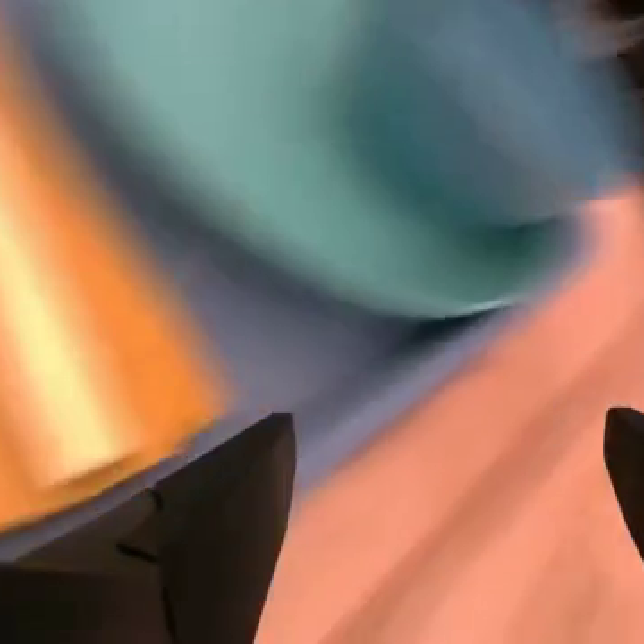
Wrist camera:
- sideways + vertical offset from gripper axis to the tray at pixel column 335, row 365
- Shift 1.2 in to the left and 1.0 in down.
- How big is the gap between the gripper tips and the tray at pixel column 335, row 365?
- 3.8 in in a straight line.
